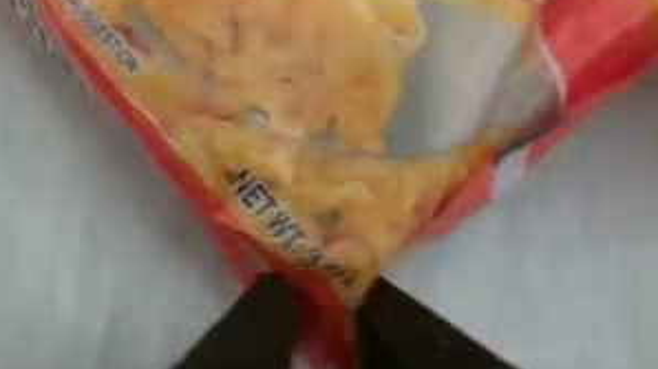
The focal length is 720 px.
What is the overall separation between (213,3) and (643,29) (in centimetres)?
5.8

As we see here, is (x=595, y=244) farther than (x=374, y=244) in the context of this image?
Yes

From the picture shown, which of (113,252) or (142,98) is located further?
(113,252)

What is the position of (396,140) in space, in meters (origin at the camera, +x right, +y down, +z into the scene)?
(0.008, -0.006, 0.094)

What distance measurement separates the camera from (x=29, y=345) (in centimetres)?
11.1

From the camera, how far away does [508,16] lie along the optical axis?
0.308 ft

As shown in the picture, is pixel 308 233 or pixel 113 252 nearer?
pixel 308 233

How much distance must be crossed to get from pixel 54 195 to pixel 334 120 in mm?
56

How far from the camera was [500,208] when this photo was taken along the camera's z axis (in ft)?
0.44

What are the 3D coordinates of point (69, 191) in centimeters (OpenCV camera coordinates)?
(-4.6, 0.1, 12.0)

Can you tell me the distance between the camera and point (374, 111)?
0.09m

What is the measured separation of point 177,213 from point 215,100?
3.6 cm

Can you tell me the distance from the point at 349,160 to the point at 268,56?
0.02 meters

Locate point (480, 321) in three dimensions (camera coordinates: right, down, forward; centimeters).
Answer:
(2.5, 2.3, 12.5)

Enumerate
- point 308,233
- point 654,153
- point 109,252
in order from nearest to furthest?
point 308,233, point 109,252, point 654,153

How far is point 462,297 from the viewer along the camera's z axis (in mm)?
126

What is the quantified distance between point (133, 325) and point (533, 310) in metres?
0.07

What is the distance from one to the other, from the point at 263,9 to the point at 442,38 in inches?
0.92

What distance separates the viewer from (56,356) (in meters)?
0.11

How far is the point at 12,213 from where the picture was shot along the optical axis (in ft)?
0.39

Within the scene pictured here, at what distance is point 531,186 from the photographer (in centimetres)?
13.6

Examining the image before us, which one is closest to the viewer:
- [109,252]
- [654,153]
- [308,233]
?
[308,233]

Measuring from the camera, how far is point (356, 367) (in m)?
0.09
